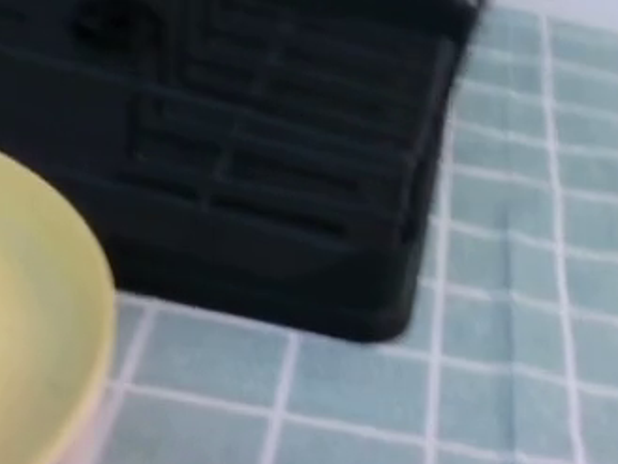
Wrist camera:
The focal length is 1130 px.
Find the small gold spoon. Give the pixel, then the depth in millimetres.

I can't see the small gold spoon here.

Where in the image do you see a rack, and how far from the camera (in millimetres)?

[149, 115], 461 millimeters

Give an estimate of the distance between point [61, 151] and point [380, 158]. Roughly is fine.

129 millimeters

